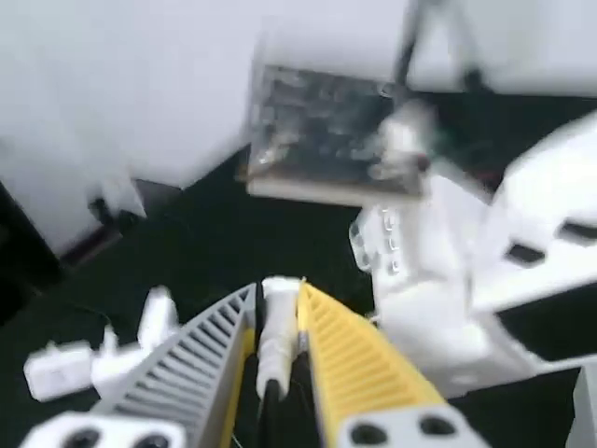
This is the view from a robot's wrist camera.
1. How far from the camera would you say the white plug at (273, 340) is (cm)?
approximately 11.2 cm
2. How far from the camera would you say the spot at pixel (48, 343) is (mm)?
approximately 413 mm
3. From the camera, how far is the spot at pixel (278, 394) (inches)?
approximately 4.0 in
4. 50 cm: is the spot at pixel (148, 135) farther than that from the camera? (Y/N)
Y
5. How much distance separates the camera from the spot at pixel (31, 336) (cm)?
approximately 42.6 cm
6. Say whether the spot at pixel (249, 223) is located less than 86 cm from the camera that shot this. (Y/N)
Y
